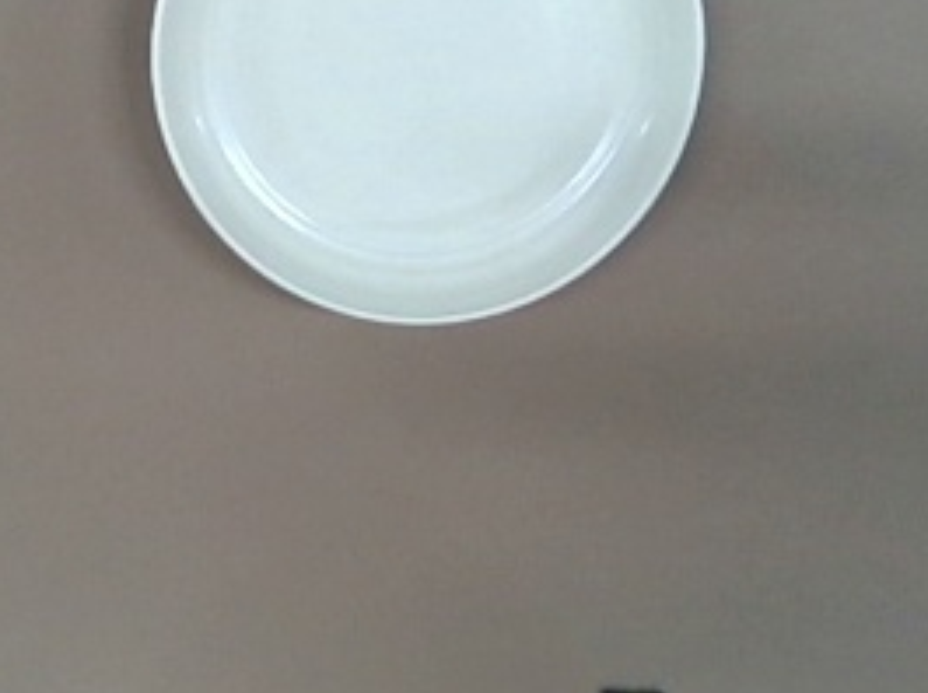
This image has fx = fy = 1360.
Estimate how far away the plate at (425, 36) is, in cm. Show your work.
Physical size ≈ 19.7 cm
Edge pixels: (152, 50), (702, 50)
Apparent size = 702 − 152 = 550 px
Depth = focal length × physical size ÷ apparent size = 1360 × 19.7 ÷ 550 = 48.7 cm
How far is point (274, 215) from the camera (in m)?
0.51
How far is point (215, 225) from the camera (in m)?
0.50
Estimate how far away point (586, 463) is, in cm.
55.3
